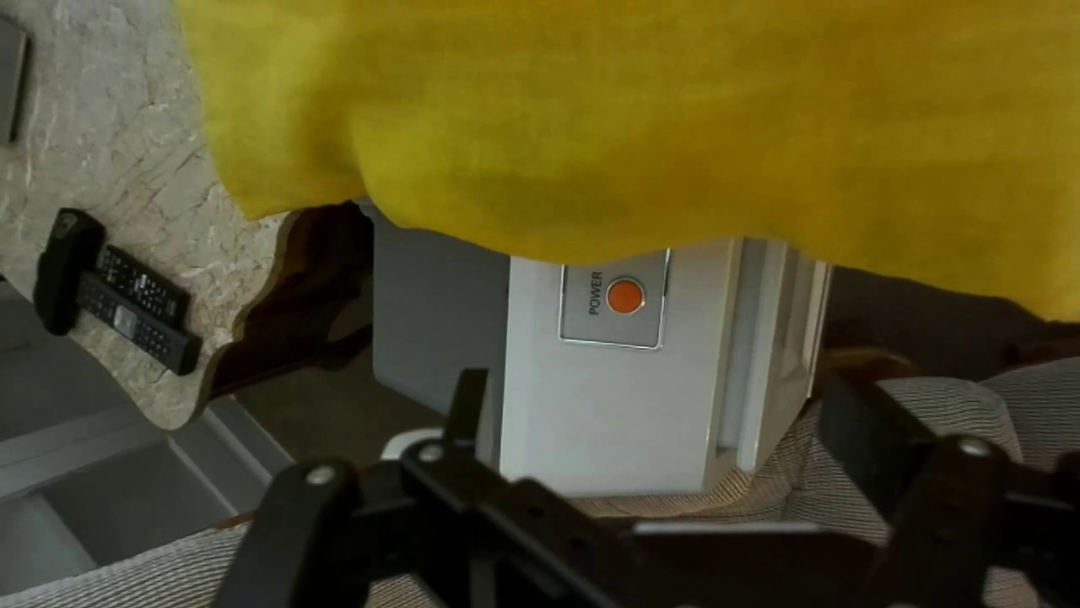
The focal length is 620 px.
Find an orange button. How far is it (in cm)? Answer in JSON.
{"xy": [624, 296], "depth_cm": 28.3}
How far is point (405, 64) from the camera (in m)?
0.182
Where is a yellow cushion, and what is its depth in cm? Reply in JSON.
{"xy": [633, 127], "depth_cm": 15.8}
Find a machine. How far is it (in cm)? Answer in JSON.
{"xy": [603, 414], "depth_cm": 30.1}
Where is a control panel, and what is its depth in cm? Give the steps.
Pixel: (603, 329)
Opposite edges: (560, 290), (665, 300)
Span in pixels = sqrt((665 - 560)^2 + (300 - 290)^2) = 105 px
Physical span ≈ 4.8 cm
Distance from the camera = focal length * physical span / span in pixels = 620 * 4.8 / 105 = 28.3 cm
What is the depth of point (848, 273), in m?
1.024
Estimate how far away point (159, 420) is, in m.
0.793
